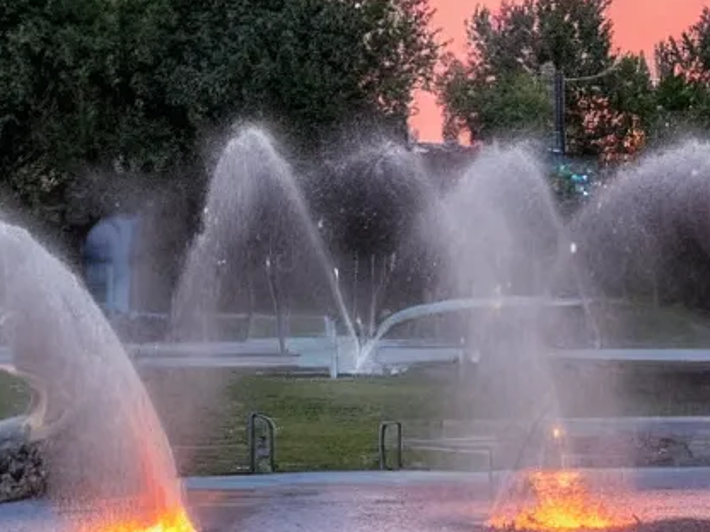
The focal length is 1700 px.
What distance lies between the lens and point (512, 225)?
145ft

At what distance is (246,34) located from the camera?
5529 centimetres

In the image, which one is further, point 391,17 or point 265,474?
point 391,17

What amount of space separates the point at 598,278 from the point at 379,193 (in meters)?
8.47

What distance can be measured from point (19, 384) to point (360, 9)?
1421 inches

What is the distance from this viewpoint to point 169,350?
3943 centimetres

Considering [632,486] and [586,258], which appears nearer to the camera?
[632,486]

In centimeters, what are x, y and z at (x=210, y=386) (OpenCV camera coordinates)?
(-268, 224, 3164)

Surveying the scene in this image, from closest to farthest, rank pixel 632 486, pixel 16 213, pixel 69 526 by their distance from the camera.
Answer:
pixel 69 526, pixel 632 486, pixel 16 213

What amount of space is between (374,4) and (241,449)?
3881cm

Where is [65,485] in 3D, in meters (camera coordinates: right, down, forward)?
(-2.95, 2.24, 17.42)

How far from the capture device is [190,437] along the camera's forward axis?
24.4m

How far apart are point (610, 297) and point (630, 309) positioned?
4.03ft

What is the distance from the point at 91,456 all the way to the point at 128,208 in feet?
139

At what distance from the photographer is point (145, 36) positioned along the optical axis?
184ft

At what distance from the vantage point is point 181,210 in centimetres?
5804

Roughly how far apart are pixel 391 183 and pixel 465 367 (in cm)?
2388

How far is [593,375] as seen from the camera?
34.9 meters

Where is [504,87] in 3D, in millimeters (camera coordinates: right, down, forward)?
(6845, -8173, 77882)

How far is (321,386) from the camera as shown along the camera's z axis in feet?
105

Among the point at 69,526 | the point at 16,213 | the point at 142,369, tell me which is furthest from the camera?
the point at 16,213

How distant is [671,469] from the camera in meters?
20.6

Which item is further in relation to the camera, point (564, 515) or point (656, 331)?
point (656, 331)
